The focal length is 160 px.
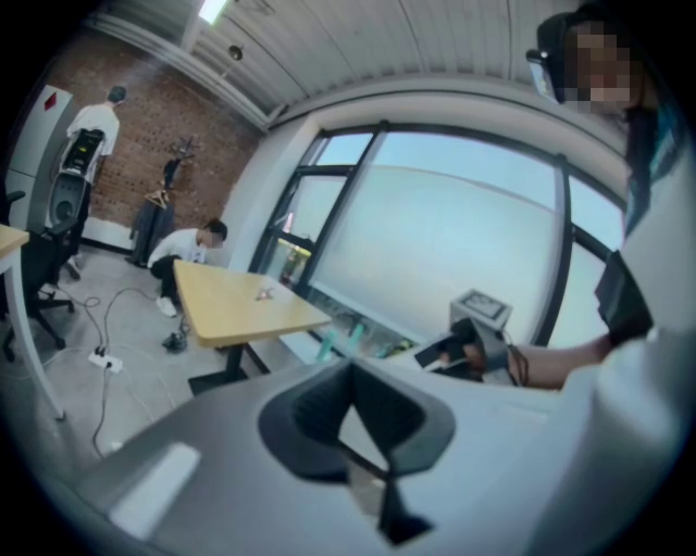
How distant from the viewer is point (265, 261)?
2.06 meters

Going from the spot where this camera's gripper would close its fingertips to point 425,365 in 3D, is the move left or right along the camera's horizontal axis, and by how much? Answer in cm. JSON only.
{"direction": "right", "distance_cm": 6.8}

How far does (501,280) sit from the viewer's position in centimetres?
83.4

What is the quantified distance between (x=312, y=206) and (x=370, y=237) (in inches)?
35.85

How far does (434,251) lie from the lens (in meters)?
1.06

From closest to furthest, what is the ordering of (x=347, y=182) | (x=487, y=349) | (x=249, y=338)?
(x=487, y=349) < (x=249, y=338) < (x=347, y=182)

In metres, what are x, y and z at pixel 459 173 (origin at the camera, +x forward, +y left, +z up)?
(1.044, -0.887, 0.843)

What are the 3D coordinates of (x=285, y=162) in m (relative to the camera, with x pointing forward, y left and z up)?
(1.740, 0.801, 1.454)

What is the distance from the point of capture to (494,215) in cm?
89.5

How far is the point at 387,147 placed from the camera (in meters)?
1.41

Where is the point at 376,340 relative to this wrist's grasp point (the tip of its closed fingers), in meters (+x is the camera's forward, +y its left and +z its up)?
(1.123, -0.209, -0.443)

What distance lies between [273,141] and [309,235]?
1.77 meters

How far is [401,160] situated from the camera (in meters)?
1.31

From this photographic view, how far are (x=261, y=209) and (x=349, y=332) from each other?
1.75 meters

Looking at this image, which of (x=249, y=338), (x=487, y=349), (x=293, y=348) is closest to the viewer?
(x=487, y=349)

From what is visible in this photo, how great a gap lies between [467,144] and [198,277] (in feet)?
6.99

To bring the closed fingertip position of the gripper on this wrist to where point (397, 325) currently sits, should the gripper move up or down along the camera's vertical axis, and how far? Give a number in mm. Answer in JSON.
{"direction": "down", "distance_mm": 287}

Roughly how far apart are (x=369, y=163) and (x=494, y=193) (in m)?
1.13

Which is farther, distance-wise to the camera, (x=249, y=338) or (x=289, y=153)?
(x=289, y=153)

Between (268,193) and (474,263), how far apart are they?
86.95 inches

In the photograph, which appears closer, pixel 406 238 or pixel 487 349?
pixel 487 349

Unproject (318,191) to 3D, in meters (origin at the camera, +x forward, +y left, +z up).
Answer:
(1.803, 0.370, 1.025)

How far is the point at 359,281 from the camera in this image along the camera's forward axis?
4.279 ft

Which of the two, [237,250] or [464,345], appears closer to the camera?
[464,345]

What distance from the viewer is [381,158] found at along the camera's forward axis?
4.660 feet

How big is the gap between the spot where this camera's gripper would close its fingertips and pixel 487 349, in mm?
122

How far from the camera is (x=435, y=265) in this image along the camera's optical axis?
1.05 m
